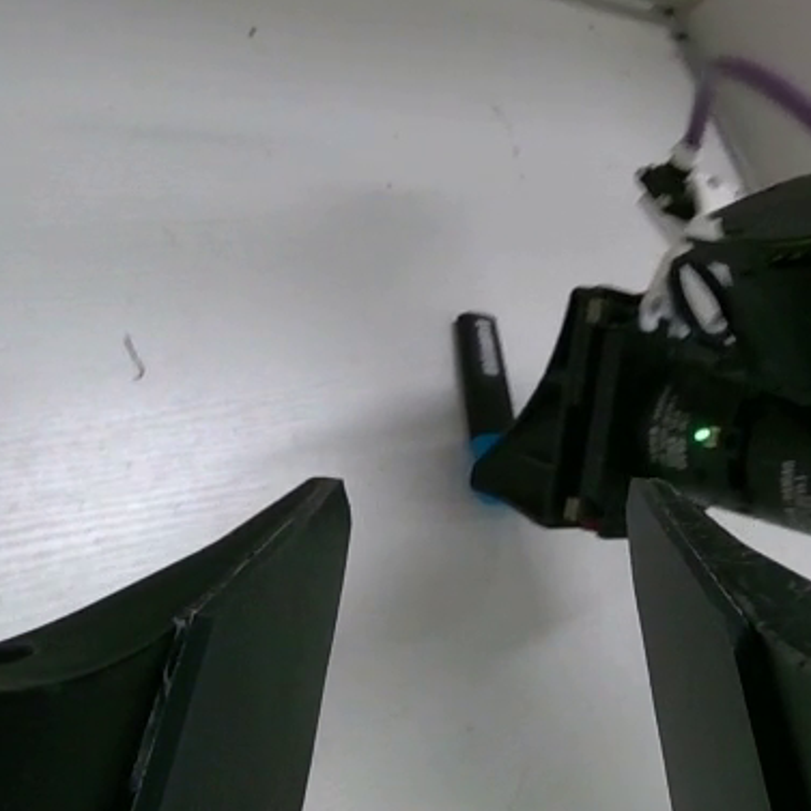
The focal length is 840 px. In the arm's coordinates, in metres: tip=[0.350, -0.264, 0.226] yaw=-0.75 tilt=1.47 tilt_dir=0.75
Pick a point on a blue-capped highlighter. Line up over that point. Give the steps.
Blue-capped highlighter: pixel (478, 364)
Where the gripper would land: (152, 708)
Error right in the picture ≈ 0.120 m
Error up in the picture ≈ 0.182 m
Picture right, in the arm's axes = (cos(yaw), sin(yaw)) = (cos(-0.75), sin(-0.75)) = (0.732, -0.682)
Picture up, in the arm's axes = (-sin(yaw), cos(yaw)) = (0.682, 0.732)
Move = error right × picture right + error up × picture up = 0.120 × (0.732, -0.682) + 0.182 × (0.682, 0.732) = (0.212, 0.051) m
Goal = tip + move = (0.350, -0.264) + (0.212, 0.051) = (0.562, -0.213) m
Distance to move = √(0.212² + 0.051²) = 0.218 m
Lined up already (within 0.02 m)? 0.218 ≥ 0.02, so no
